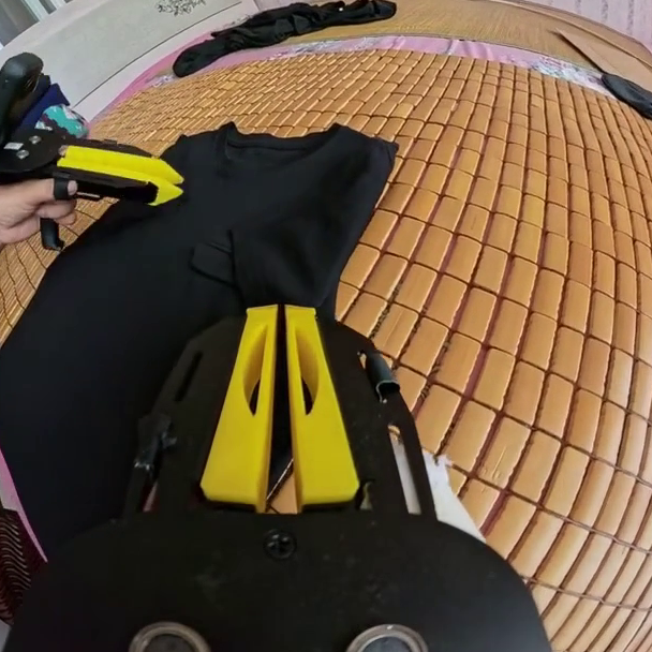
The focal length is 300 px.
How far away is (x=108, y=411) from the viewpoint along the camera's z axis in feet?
0.689

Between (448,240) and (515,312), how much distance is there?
7.7cm

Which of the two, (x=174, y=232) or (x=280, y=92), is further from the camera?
(x=280, y=92)

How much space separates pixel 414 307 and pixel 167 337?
20.1 centimetres

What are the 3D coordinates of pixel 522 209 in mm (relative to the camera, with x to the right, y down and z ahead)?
(178, -98, 226)

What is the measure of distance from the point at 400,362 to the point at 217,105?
592 millimetres

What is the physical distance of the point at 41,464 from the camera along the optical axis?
0.192m

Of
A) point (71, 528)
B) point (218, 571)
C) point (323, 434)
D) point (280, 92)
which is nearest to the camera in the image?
point (218, 571)

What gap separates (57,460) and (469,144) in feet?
1.728

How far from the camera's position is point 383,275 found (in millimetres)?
227

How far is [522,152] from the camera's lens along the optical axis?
254 millimetres

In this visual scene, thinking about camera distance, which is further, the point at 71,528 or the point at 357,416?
the point at 71,528

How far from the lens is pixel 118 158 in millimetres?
192

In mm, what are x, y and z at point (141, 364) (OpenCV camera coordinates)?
(-159, 35, 226)

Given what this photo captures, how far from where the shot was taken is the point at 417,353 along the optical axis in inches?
7.70

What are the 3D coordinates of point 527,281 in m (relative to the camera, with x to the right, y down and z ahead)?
(0.154, -0.031, 0.201)

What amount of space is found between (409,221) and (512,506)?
0.221m

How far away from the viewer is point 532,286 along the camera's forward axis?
199 millimetres

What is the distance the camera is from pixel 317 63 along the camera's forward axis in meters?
0.462

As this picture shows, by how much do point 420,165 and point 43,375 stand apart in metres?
0.474

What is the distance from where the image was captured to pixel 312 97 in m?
0.381

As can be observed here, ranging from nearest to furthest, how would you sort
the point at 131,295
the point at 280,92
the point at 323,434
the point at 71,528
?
1. the point at 323,434
2. the point at 71,528
3. the point at 131,295
4. the point at 280,92
